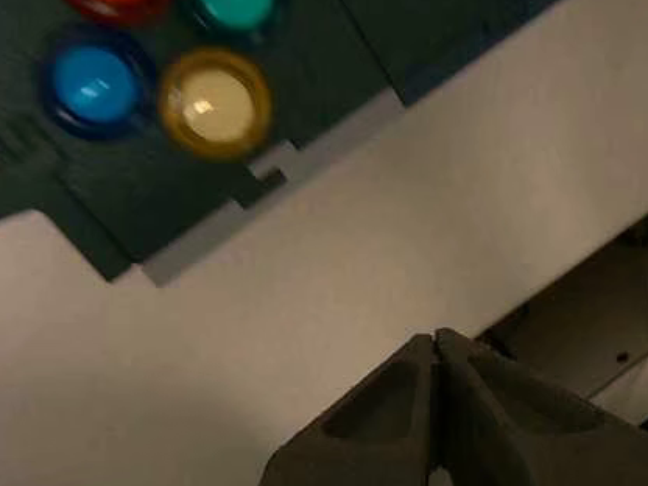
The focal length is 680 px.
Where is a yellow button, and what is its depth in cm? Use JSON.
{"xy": [215, 102], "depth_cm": 20.2}
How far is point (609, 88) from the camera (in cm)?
34.7
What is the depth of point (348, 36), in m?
0.216
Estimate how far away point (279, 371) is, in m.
0.337
